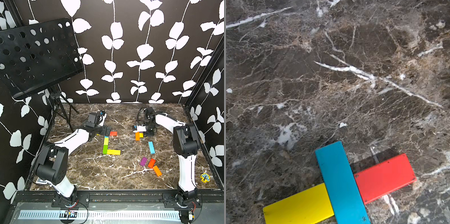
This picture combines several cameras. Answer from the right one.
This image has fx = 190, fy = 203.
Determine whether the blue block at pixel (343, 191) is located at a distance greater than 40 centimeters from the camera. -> no
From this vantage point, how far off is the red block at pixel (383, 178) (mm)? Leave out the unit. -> 186
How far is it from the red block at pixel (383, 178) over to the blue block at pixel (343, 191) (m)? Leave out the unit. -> 0.042
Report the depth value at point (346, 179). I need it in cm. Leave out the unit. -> 18.4
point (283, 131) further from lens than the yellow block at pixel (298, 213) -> yes
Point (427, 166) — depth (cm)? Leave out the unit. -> 20.6
